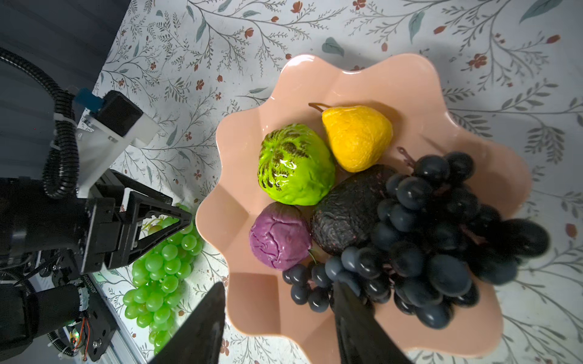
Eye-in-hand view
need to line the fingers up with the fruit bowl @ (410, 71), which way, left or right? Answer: Confirmed: right.
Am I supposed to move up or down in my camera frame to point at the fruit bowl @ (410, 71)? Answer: Needs to go up.
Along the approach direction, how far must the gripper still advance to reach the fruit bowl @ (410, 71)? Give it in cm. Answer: Still 11.0 cm.
